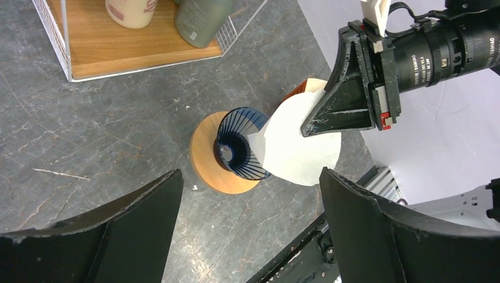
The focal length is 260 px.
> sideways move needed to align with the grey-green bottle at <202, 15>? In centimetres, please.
The lateral move that lines the hand up with the grey-green bottle at <202, 15> is 8.9 centimetres to the left.
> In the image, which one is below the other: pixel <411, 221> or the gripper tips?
In the image, pixel <411, 221> is below the gripper tips.
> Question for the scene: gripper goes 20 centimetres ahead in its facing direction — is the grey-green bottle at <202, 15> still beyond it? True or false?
true
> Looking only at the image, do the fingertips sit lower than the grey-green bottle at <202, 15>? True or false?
True.
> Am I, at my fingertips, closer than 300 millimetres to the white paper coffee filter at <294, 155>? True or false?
true
